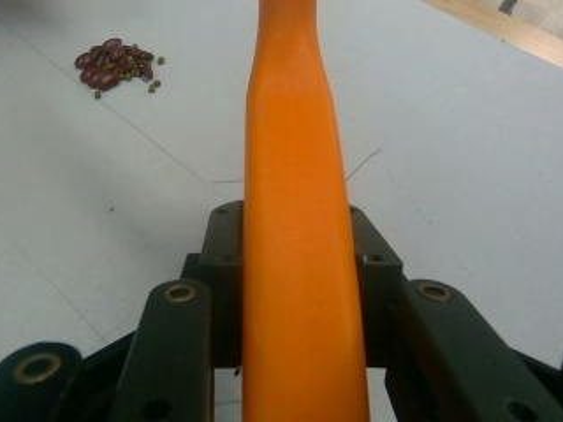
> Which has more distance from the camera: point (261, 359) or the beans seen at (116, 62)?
I think the beans seen at (116, 62).
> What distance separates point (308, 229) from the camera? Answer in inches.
About 3.2 in from the camera.
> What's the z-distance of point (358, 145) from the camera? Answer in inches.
That's 9.9 in.
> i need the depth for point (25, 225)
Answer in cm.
18.1 cm from the camera.
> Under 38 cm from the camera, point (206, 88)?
yes
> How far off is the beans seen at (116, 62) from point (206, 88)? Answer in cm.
About 6.3 cm, straight-line.
